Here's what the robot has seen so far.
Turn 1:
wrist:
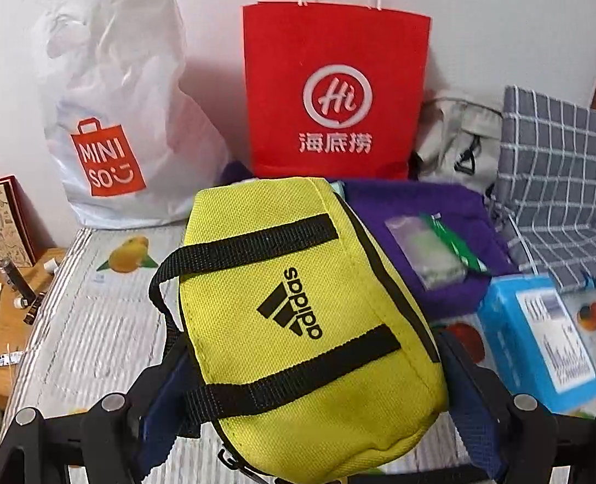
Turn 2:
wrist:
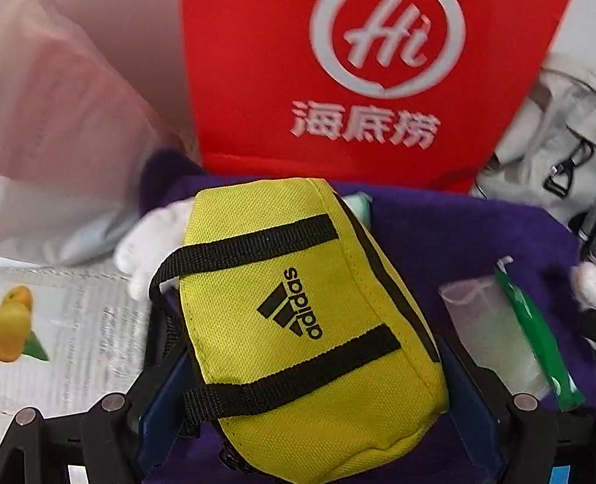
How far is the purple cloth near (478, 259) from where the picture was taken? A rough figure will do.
260mm.
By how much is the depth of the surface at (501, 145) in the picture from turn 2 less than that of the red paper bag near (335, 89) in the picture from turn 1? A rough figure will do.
135mm.
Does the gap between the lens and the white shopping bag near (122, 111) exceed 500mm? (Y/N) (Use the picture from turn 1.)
N.
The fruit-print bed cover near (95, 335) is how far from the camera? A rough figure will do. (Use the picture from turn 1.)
316mm.
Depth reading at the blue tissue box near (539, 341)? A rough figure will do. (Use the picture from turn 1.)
247mm.
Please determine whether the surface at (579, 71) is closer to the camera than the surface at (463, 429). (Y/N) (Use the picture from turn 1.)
N.
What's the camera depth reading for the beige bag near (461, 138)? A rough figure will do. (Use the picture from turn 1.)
445mm.
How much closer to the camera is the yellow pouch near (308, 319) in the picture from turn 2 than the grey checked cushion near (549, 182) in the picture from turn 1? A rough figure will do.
304mm.
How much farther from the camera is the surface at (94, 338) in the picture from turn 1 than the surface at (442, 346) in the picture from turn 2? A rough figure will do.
215mm.
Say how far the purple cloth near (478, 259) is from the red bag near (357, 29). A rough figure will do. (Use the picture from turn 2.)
209mm.
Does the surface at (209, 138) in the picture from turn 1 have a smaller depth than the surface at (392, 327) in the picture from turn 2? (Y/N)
N.
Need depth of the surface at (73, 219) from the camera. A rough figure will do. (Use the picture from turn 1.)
625mm.
